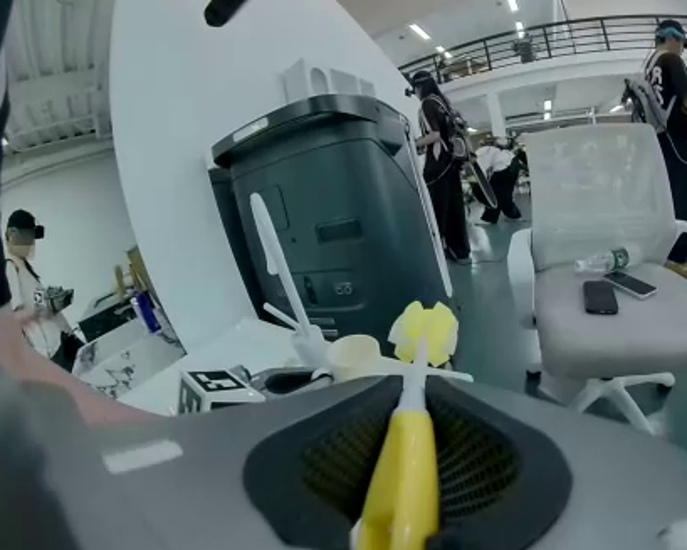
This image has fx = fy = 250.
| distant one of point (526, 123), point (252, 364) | point (526, 123) |
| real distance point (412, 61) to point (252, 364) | 658 centimetres |
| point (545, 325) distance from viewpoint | 44 centimetres |
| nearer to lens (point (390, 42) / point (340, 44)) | point (340, 44) |
